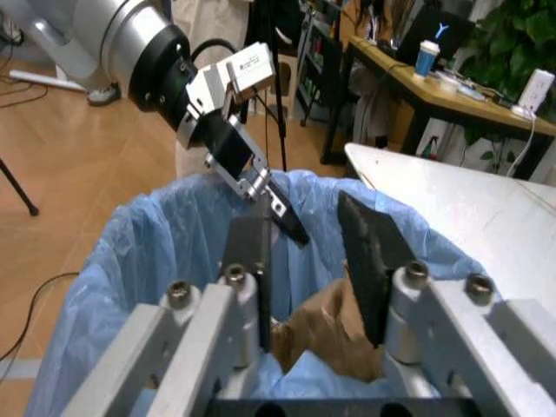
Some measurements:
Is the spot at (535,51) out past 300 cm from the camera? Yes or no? No
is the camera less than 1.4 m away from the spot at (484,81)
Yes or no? No
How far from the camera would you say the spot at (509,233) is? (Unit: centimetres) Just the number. 41.8
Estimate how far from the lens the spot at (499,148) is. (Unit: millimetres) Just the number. 2151
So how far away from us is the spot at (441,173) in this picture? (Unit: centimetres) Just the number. 51.7
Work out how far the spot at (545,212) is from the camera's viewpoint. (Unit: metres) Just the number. 0.506
